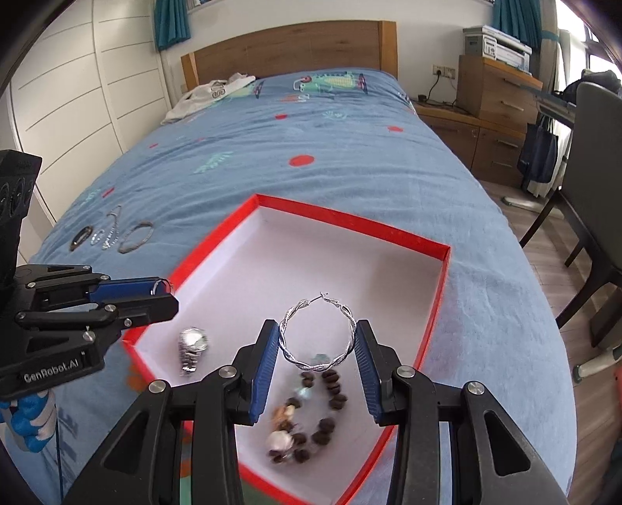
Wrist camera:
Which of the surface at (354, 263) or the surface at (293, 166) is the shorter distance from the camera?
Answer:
the surface at (354, 263)
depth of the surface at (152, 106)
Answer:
approx. 1357mm
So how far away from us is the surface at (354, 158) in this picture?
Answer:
approx. 385mm
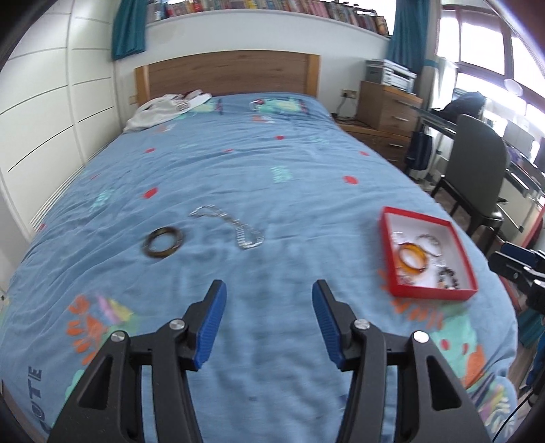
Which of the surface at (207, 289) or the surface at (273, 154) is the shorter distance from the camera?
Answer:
the surface at (207, 289)
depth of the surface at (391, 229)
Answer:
approx. 400mm
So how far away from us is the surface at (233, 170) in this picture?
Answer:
approx. 555mm
